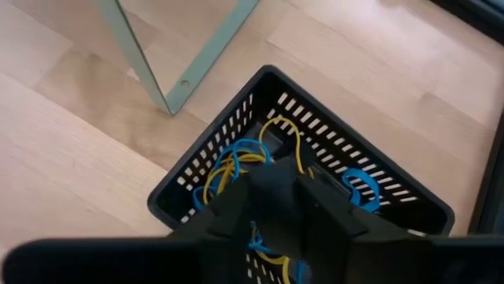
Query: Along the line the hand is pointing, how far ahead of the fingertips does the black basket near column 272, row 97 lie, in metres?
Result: 0.082 metres along the approach axis.
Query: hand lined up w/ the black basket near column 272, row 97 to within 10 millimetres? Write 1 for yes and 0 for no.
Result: 0
